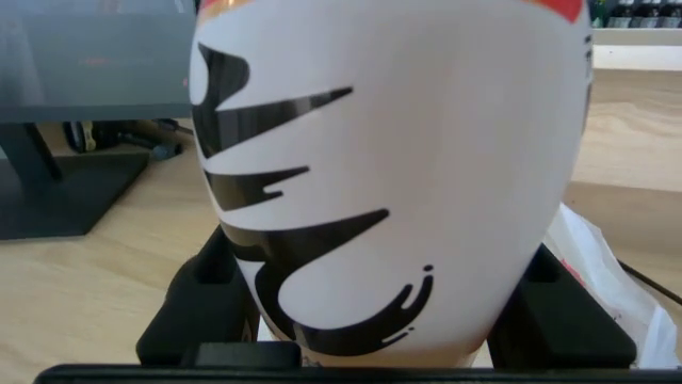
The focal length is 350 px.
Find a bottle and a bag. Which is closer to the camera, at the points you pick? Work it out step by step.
Bottle: pixel (394, 160), depth ≈ 5.5 cm
Bag: pixel (607, 278), depth ≈ 24.5 cm
Compare the depths: 5.5 < 24.5
Closer: bottle
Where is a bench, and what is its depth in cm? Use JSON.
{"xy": [96, 288], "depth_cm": 32.0}
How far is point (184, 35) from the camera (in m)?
0.38
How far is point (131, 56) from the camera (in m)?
0.38
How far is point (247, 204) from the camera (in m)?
0.06
